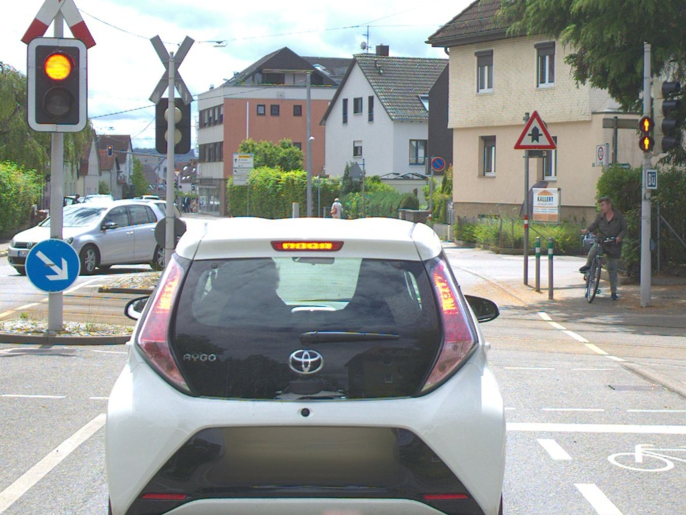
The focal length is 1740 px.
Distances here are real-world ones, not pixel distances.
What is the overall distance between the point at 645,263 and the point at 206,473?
2454cm

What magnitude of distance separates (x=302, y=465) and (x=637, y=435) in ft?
19.1

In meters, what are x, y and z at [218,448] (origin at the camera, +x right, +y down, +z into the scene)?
(-0.48, 0.72, 6.67)

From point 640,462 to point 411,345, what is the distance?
425 centimetres

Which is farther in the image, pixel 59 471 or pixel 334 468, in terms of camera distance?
pixel 59 471

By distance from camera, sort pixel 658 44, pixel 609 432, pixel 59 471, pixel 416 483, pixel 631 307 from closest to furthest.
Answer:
pixel 416 483 < pixel 59 471 < pixel 609 432 < pixel 631 307 < pixel 658 44

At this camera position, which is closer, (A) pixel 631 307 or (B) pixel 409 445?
(B) pixel 409 445

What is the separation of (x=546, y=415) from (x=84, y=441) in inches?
153

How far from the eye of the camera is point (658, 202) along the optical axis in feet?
102

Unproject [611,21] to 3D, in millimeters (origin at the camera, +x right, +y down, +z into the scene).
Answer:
(4270, -3730, 27554)

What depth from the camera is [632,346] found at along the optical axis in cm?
2134

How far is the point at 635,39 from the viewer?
30.4 m

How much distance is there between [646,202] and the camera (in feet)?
102

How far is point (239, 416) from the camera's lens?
6804 millimetres

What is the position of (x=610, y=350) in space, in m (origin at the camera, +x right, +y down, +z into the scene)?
(3.17, 1.09, 20.58)

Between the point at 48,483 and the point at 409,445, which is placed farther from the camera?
the point at 48,483

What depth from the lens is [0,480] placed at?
9677 mm

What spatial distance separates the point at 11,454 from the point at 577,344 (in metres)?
11.8

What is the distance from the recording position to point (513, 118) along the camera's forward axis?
5703 centimetres

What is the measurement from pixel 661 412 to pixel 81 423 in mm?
4667

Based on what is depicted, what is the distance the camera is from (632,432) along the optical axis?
12.3m

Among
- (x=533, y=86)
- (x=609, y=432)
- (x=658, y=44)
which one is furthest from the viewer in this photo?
(x=533, y=86)

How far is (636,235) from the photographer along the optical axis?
27900mm
